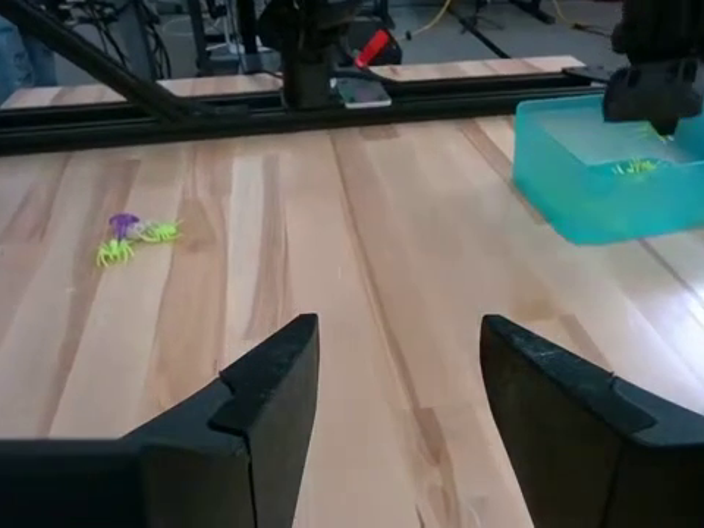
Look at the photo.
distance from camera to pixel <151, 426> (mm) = 61
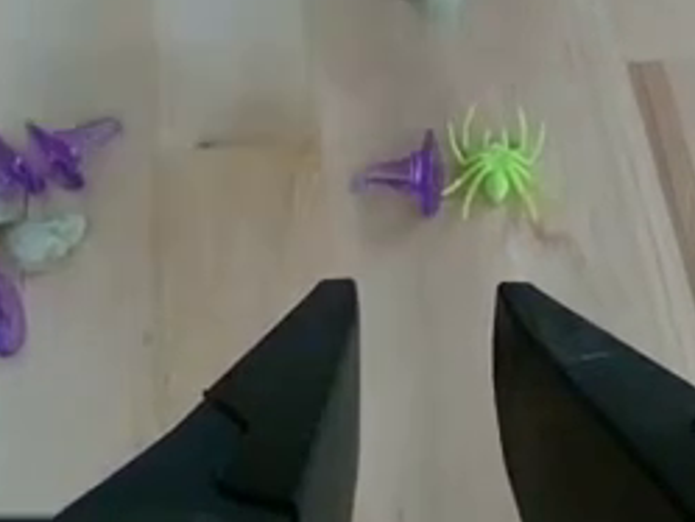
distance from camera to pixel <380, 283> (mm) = 227
